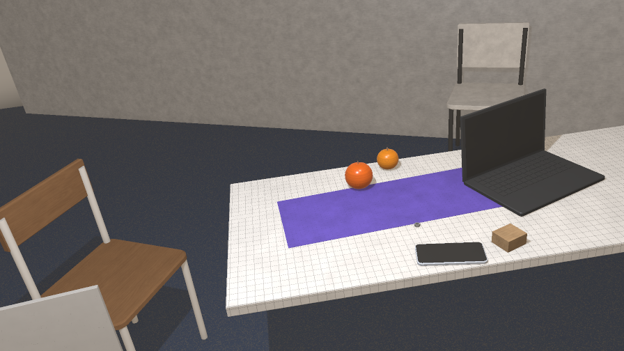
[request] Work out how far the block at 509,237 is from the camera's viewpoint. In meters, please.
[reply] 1.20
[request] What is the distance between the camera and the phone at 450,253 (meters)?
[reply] 1.21
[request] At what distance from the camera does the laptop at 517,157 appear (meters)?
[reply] 1.54
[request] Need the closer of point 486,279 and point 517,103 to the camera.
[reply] point 517,103
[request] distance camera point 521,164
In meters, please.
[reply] 1.53
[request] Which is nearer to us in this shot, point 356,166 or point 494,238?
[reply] point 494,238
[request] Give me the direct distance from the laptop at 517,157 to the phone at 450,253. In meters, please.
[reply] 0.50
